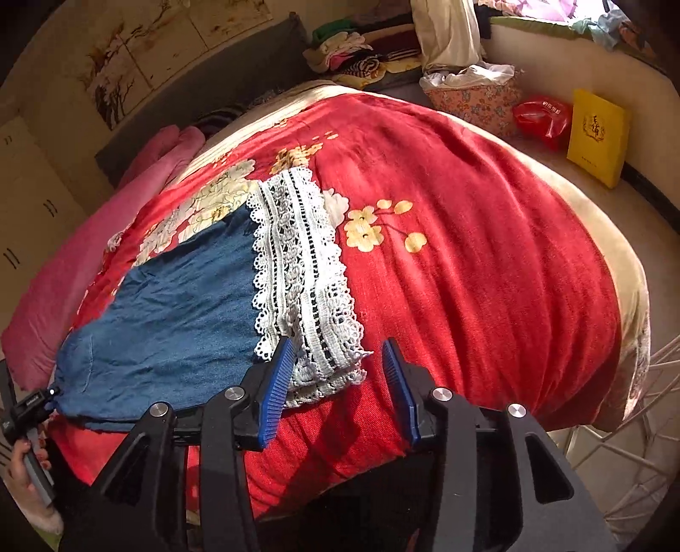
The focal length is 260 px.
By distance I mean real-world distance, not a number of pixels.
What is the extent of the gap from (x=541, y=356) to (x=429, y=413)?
97mm

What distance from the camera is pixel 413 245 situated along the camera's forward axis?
0.17 meters

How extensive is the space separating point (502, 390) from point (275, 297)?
153 millimetres

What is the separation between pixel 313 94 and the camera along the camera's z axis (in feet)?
2.74

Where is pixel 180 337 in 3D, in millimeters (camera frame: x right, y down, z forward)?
(-136, 50, 192)

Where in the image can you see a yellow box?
(599,136)

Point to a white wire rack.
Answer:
[629, 425]

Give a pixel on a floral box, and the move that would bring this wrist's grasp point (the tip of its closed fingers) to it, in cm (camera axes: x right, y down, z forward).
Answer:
(476, 102), offset (67.1, -89.3, 78.3)

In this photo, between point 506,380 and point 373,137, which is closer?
point 506,380

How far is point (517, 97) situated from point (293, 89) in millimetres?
1254

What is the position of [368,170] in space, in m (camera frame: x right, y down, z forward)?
(0.031, -0.109, 0.244)

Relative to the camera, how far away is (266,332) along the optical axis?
0.532 ft

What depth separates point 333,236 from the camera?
19.4 centimetres

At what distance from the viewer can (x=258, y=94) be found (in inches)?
59.79

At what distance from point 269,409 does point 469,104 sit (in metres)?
1.42

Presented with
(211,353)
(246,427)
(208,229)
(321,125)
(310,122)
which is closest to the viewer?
(246,427)

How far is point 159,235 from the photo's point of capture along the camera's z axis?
396mm

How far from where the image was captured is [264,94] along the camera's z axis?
4.997ft

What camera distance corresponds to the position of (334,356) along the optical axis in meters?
0.13

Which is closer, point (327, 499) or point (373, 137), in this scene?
point (327, 499)

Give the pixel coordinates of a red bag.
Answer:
(540,119)
